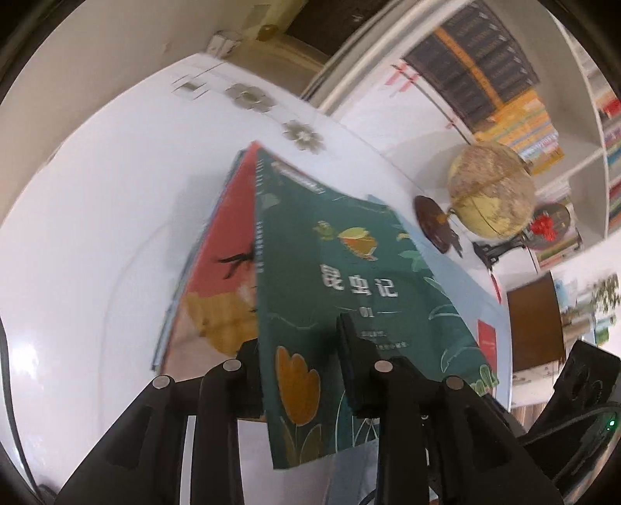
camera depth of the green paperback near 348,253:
7.1 in
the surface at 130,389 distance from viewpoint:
4.7 in
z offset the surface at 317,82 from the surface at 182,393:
61.0 in
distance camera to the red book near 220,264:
5.7 in
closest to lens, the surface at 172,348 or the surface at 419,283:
The surface at 172,348
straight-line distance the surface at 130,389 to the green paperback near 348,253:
7.9 in
